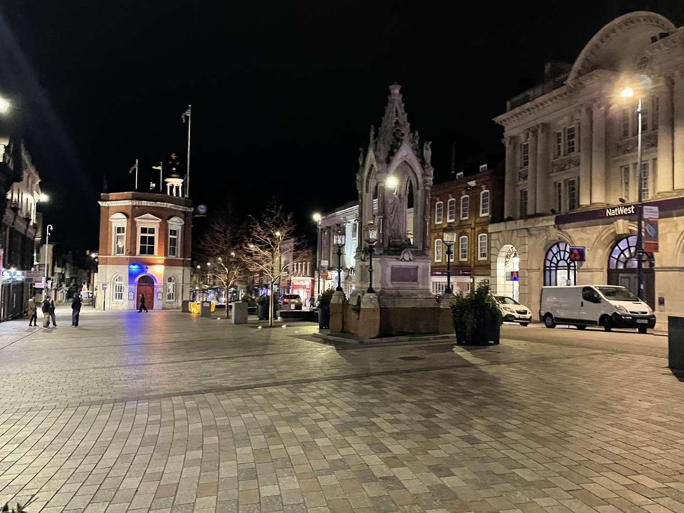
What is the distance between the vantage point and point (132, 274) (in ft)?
159

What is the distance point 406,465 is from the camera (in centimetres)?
506

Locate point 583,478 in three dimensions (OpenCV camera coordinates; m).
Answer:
(2.20, 2.03, 4.66)

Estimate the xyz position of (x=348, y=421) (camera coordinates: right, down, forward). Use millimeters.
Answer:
(84, 2127, 6632)

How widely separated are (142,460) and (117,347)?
11.7m

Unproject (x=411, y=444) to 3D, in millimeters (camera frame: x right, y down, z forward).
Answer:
(766, 2073, 5665)

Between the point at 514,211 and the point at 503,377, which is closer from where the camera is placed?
the point at 503,377

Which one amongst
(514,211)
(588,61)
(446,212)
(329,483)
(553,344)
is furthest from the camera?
(446,212)

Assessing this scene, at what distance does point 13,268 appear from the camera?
102 feet

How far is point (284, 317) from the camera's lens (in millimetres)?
29582

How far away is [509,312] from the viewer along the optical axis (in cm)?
2826

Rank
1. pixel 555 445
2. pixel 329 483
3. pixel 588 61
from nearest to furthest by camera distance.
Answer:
pixel 329 483
pixel 555 445
pixel 588 61

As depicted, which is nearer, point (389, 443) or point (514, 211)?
point (389, 443)

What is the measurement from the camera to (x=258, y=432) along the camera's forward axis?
625 cm

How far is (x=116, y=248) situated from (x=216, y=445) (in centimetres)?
4754

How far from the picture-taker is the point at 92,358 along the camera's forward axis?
1356cm

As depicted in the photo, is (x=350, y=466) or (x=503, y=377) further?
(x=503, y=377)

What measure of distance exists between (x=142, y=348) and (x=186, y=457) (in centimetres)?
1130

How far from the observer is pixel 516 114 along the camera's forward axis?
37.2 metres

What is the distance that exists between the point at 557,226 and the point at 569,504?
31359 mm

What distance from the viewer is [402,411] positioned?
7.09 meters

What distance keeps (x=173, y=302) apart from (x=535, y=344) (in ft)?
137

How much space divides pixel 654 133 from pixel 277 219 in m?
29.0
